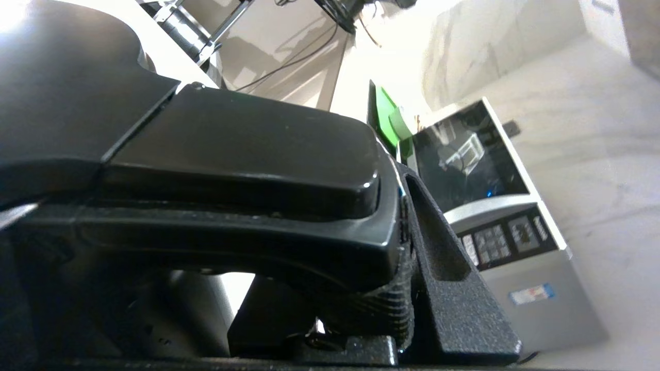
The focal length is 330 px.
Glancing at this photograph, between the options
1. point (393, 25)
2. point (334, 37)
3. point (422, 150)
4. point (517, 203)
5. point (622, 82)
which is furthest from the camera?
point (393, 25)

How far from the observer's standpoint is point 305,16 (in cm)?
135.7

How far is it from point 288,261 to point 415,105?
155.7 cm

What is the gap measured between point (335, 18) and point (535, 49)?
2.764ft

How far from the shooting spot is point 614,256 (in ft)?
2.41

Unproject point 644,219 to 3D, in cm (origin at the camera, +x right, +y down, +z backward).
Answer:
(70.6, 6.7, -74.6)

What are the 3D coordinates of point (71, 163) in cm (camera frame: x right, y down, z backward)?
(-4.2, -0.4, -5.3)

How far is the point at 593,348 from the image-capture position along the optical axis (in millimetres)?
648

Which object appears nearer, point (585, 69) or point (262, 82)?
point (585, 69)

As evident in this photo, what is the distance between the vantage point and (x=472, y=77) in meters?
1.46

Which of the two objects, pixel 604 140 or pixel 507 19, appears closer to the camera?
pixel 604 140

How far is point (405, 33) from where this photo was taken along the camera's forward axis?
1.39 meters

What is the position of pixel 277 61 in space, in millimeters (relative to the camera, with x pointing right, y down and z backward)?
(-245, -574, -1483)

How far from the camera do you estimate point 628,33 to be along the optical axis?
1.01 metres

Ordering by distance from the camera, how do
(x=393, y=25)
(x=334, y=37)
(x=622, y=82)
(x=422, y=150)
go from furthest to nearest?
(x=393, y=25) > (x=334, y=37) > (x=622, y=82) > (x=422, y=150)

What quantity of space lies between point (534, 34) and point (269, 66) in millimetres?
1111

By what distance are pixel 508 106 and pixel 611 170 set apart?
0.50m

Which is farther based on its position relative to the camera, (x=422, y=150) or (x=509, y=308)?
(x=422, y=150)

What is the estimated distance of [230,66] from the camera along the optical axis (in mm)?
1514

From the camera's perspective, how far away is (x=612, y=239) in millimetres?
759

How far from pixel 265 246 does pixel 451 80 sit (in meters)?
1.60

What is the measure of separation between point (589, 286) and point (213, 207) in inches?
35.80

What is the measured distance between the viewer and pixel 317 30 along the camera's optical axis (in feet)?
4.54
